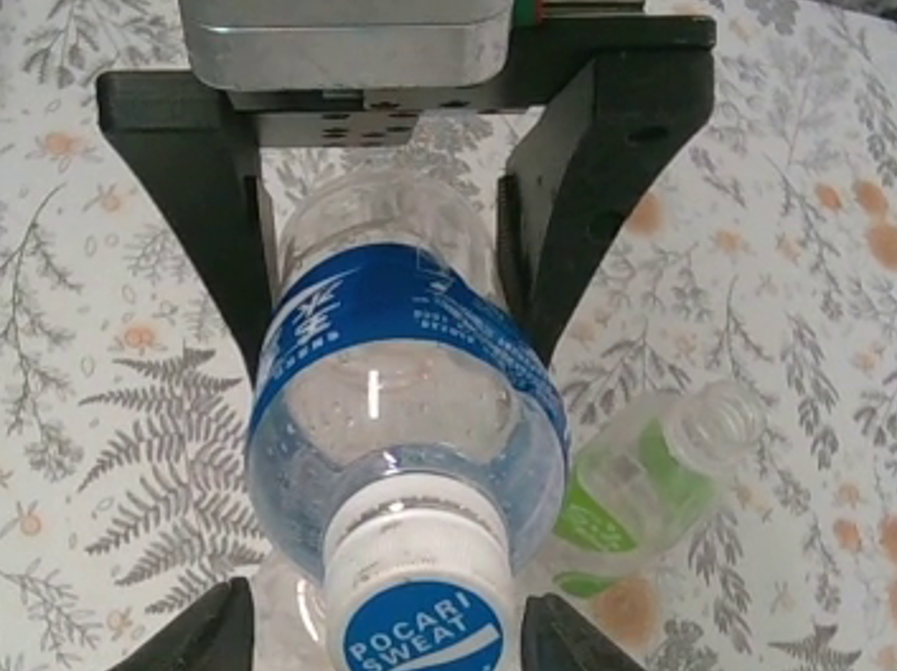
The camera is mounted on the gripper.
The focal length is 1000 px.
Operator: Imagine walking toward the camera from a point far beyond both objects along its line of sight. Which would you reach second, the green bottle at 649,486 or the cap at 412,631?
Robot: The cap.
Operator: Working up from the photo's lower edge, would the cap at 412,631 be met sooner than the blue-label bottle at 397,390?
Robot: Yes.
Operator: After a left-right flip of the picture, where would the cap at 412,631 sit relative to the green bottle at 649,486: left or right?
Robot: Right.
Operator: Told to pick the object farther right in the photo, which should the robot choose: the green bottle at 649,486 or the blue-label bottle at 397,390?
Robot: The green bottle.
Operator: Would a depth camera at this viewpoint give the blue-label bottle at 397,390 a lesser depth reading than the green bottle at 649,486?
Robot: Yes.
